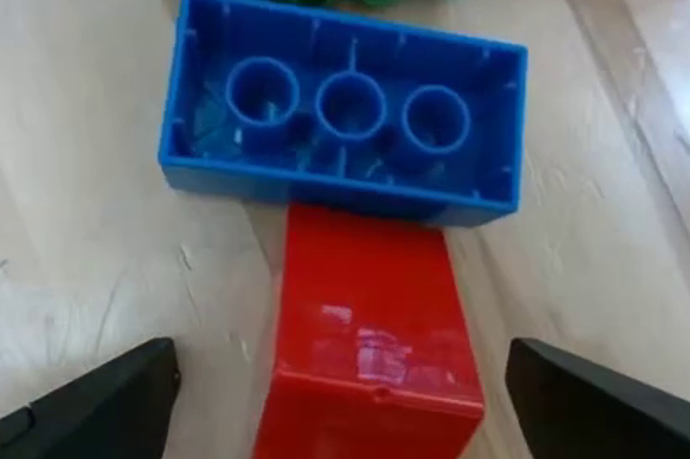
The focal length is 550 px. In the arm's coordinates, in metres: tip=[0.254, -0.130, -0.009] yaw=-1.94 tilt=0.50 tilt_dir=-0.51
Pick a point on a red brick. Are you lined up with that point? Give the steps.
Red brick: pixel (366, 390)
Spot straight below the gripper: (350, 365)
Offset right in the picture ≈ -0.003 m
Offset up in the picture ≈ -0.002 m
Picture right, in the arm's axes = (cos(yaw), sin(yaw)) = (cos(-1.94), sin(-1.94)) = (-0.361, -0.933)
Picture up, in the arm's axes = (-sin(yaw), cos(yaw)) = (0.933, -0.361)
Move = offset right × picture right + offset up × picture up = -0.003 × (-0.361, -0.933) + (-0.002) × (0.933, -0.361) = (-0.001, 0.004) m
Target = tip + move = (0.254, -0.130) + (-0.001, 0.004) = (0.253, -0.126) m
Distance to move = √((-0.001)² + 0.004²) = 0.004 m
Lined up (within 0.02 m)? 0.004 < 0.02, so yes
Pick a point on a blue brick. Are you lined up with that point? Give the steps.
Blue brick: pixel (337, 123)
Spot straight below the gripper: (350, 365)
Offset right in the picture ≈ -0.004 m
Offset up in the picture ≈ 0.044 m
Picture right, in the arm's axes = (cos(yaw), sin(yaw)) = (cos(-1.94), sin(-1.94)) = (-0.361, -0.933)
Picture up, in the arm's axes = (-sin(yaw), cos(yaw)) = (0.933, -0.361)
Move = offset right × picture right + offset up × picture up = -0.004 × (-0.361, -0.933) + 0.044 × (0.933, -0.361) = (0.042, -0.012) m
Target = tip + move = (0.254, -0.130) + (0.042, -0.012) = (0.296, -0.142) m
Distance to move = √(0.042² + (-0.012)²) = 0.044 m
Lined up (within 0.02 m)? 0.044 ≥ 0.02, so no
